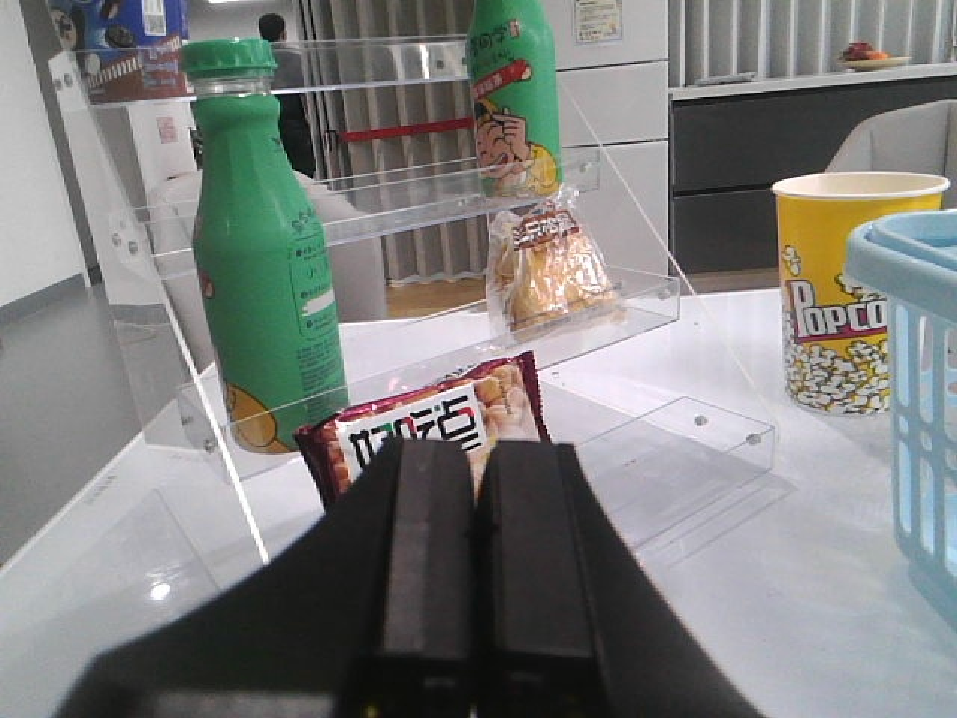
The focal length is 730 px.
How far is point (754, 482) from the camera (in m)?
0.509
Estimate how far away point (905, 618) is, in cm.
37.2
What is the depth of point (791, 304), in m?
0.587
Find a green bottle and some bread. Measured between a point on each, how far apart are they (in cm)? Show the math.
Green bottle: at (269, 255), depth ~ 35.6 cm
Bread: at (551, 269), depth ~ 49.5 cm
Gap in the image plane ~ 15.0 cm
Depth gap = 49.5 - 35.6 = 13.9 cm
Distance = sqrt(gap in the image plane**2 + depth gap**2) = sqrt(15.0**2 + 13.9**2) = 20.5 cm
